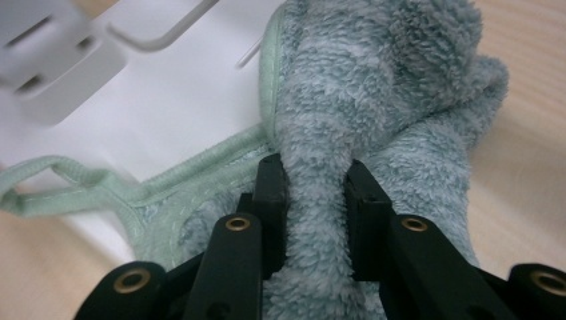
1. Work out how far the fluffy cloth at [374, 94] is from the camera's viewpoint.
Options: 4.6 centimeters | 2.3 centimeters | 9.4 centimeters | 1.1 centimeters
9.4 centimeters
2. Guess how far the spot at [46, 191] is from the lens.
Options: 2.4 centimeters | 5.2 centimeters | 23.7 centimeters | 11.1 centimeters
11.1 centimeters
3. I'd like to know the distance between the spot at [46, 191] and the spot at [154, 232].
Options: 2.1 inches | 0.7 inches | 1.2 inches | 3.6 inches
2.1 inches
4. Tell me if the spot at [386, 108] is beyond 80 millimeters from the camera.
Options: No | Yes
Yes
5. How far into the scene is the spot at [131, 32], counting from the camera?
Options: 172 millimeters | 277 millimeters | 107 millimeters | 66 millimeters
172 millimeters
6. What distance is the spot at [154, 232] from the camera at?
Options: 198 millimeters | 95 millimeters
95 millimeters
